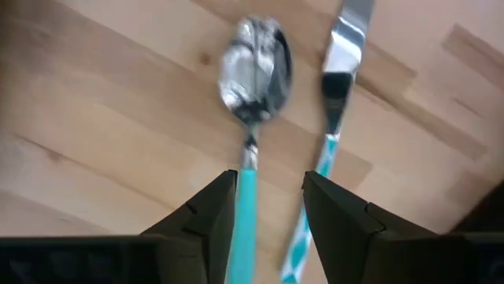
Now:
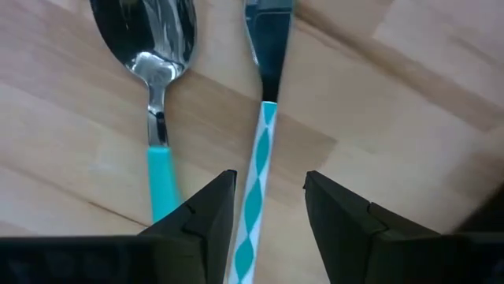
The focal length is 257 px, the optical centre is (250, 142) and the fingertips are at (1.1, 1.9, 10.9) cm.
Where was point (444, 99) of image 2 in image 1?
[447, 138]
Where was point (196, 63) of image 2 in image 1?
[283, 112]
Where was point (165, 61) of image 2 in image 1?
[261, 108]
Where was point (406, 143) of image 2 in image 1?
[419, 167]
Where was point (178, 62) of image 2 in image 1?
[271, 110]
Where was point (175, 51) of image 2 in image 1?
[270, 102]
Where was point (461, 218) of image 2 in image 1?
[455, 221]
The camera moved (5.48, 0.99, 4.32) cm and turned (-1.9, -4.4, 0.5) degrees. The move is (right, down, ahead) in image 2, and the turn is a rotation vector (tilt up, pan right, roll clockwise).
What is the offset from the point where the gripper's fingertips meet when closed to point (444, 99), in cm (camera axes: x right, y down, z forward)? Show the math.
Match in image 1: (447, 138)
Lens distortion: small
With the camera's turn undone = (447, 138) rotated by (1.9, 4.4, -0.5) degrees = (481, 127)
Disparity in x = 481 - 444 = 37 px
Pixels from centre = 481 - 250 = 231 px
Depth = (focal length · move right - pixels from centre · move ahead) / disparity = (257 · 5.48 - 231 · 4.32) / 37 = (1408.36 - 997.92) / 37 = 410.44 / 37 = 11.1 cm
Right of the camera = (x - centre x) · depth / focal length = (444 - 250) · 11.1 / 257 = 8.4 cm
Down from the camera = (y - centre y) · depth / focal length = (99 - 142) · 11.1 / 257 = -1.9 cm
From the fingertips = (right, down, depth) - fingertips = (8.4, -1.9, 11.1) - (1.1, 1.9, 10.9) = (7.3, -3.8, 0.2) cm
Would the fingertips close on that exact spot? no
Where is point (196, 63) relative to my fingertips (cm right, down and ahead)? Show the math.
Match in image 1: (283, 112)
Lens distortion: small
With the camera's turn undone = (283, 112) rotated by (1.9, 4.4, -0.5) degrees = (303, 102)
Disparity in x = 303 - 196 = 107 px
Pixels from centre = 303 - 250 = 53 px
Depth = (focal length · move right - pixels from centre · move ahead) / disparity = (257 · 5.48 - 53 · 4.32) / 107 = (1408.36 - 228.96) / 107 = 1179.4 / 107 = 11.0 cm
Right of the camera = (x - centre x) · depth / focal length = (196 - 250) · 11.0 / 257 = -2.3 cm
Down from the camera = (y - centre y) · depth / focal length = (63 - 142) · 11.0 / 257 = -3.4 cm
From the fingertips = (right, down, depth) - fingertips = (-2.3, -3.4, 11.0) - (1.1, 1.9, 10.9) = (-3.4, -5.3, 0.1) cm
Would the fingertips close on that exact spot? no
